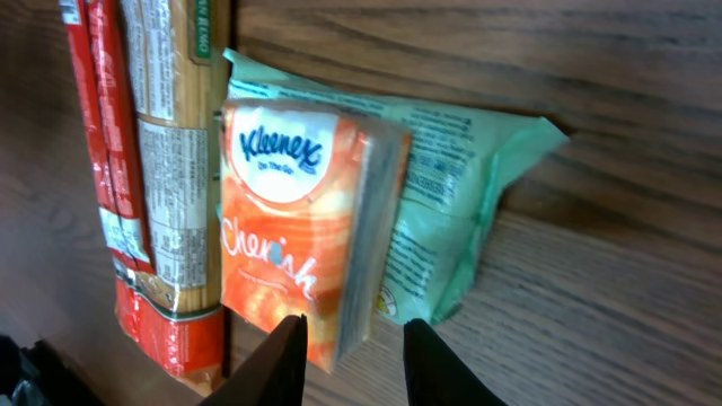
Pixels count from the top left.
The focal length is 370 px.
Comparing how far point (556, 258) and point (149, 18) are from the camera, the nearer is point (556, 258).
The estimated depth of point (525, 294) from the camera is 5 in.
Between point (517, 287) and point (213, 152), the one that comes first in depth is point (517, 287).
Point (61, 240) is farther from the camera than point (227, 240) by 8 in.
